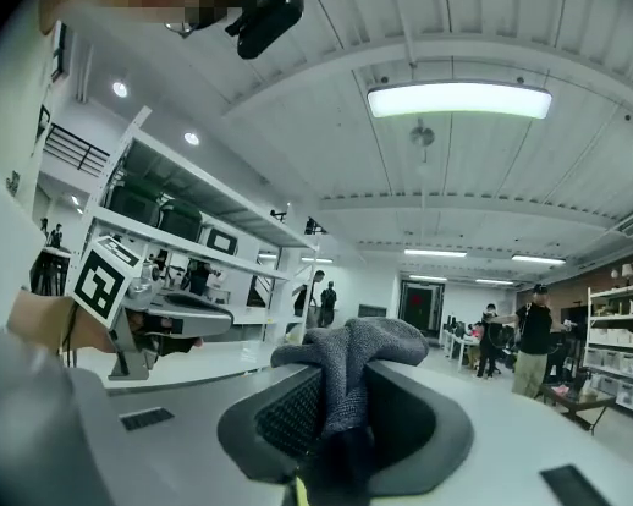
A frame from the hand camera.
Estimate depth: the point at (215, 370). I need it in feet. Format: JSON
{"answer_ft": 3.8}
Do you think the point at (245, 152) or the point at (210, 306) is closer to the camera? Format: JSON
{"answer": "point at (210, 306)"}
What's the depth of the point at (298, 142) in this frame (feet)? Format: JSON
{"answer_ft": 6.7}
